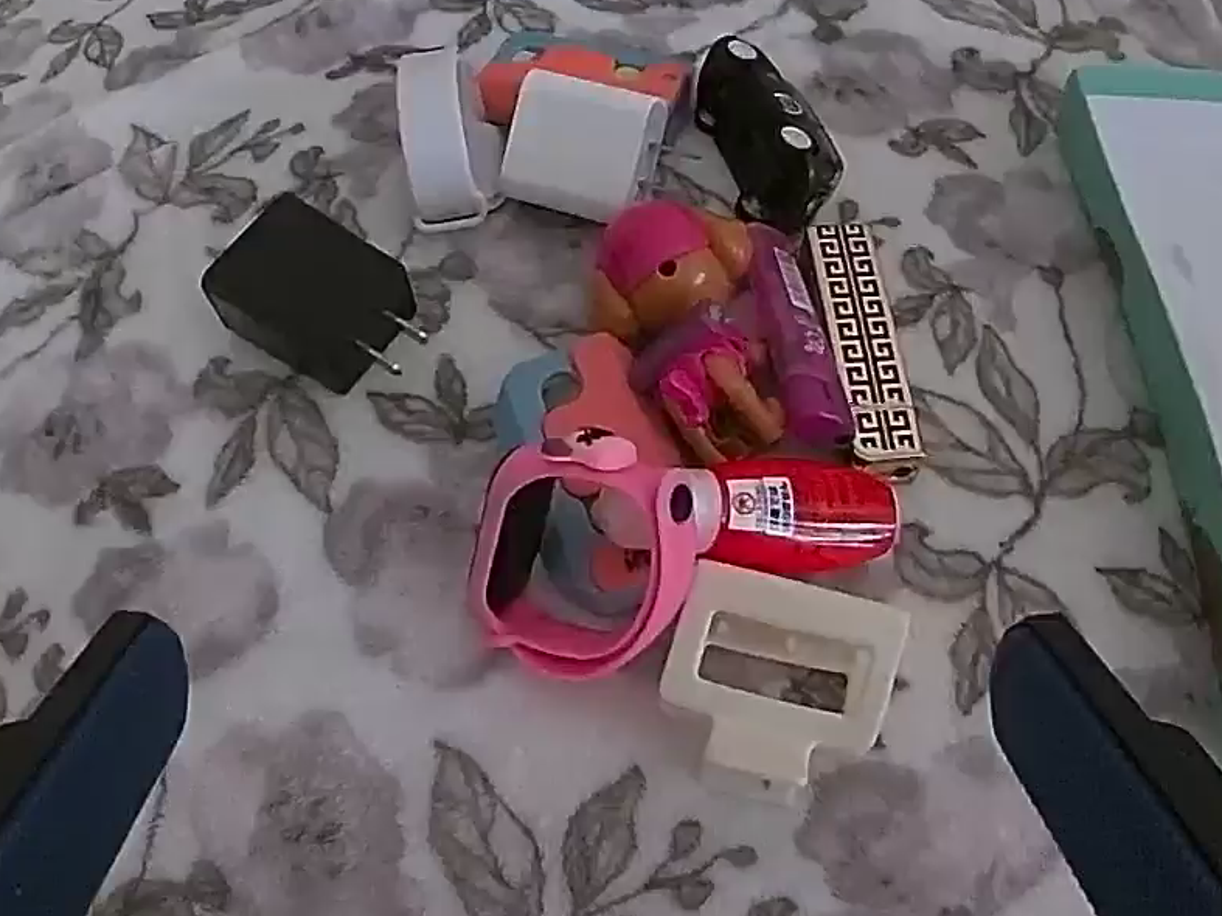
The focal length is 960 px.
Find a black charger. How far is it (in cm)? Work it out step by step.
Location: (309, 292)
Opposite edges: (279, 361), (361, 234)
Size in pixels = √((361 - 279)² + (361 - 234)²) = 151 px
Actual size ≈ 4.5 cm
Distance = focal length × actual size / size in pixels = 960 × 4.5 / 151 = 28.6 cm
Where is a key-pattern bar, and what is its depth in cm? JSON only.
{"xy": [868, 354], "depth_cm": 25.6}
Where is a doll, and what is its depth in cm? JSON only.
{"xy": [690, 323], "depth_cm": 24.2}
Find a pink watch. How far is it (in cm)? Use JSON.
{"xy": [573, 572], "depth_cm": 22.7}
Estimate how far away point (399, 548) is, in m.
0.252
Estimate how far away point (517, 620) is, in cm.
22.8
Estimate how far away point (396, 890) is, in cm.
20.0
